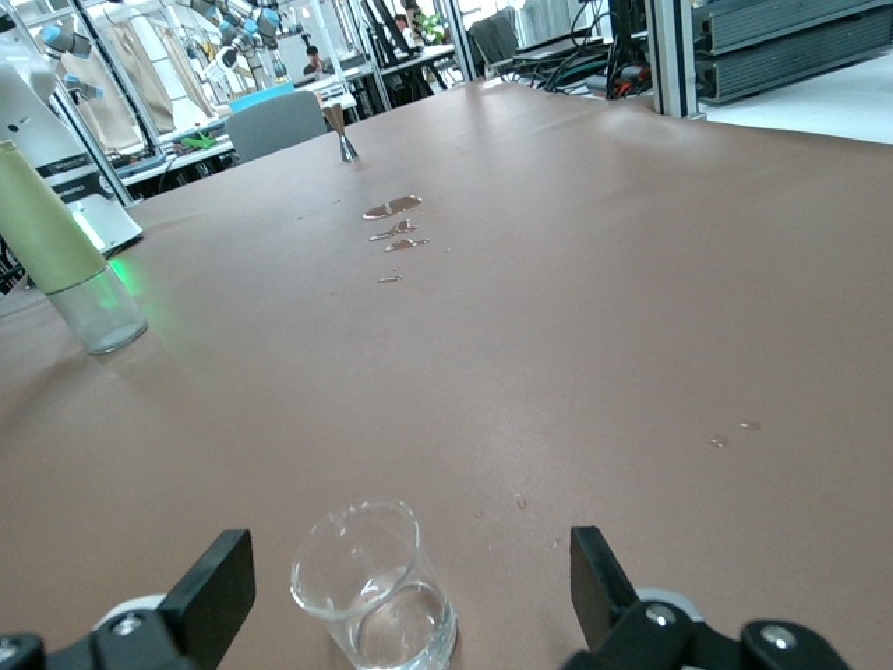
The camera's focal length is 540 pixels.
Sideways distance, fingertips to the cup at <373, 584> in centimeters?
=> left by 2.5cm
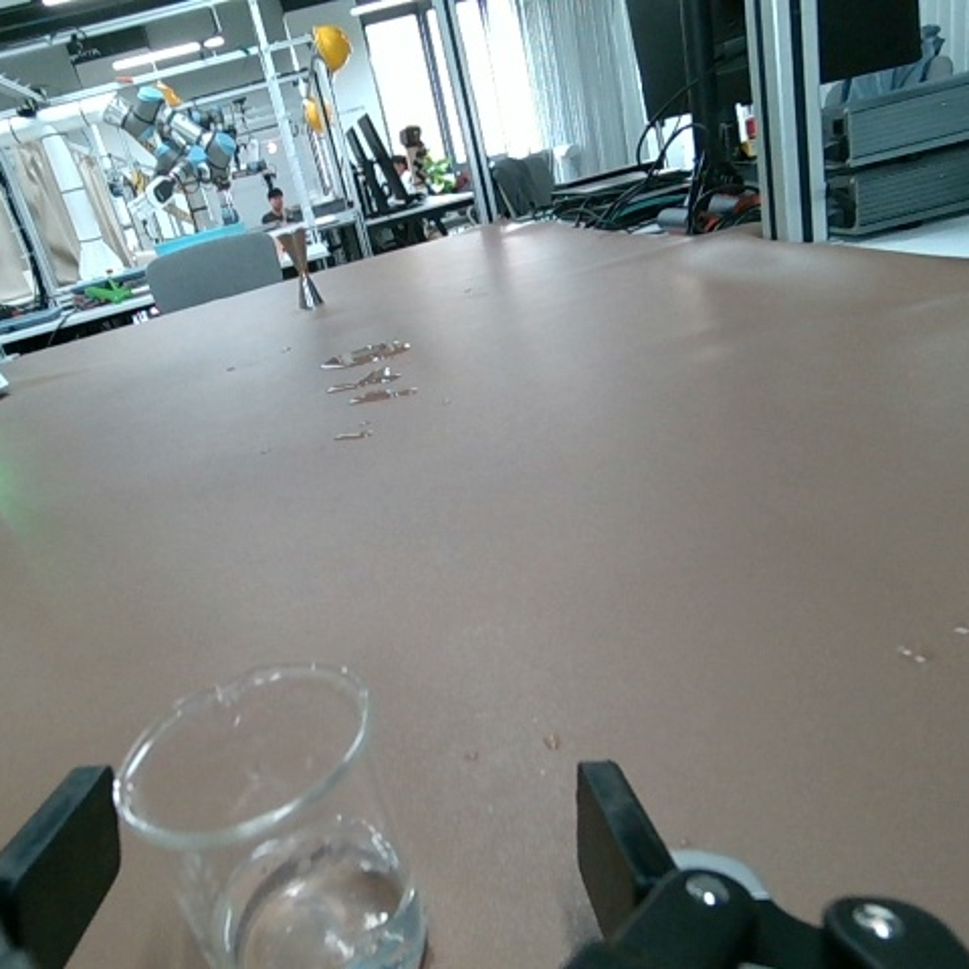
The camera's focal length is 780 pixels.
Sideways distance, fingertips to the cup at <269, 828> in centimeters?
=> left by 2.3cm
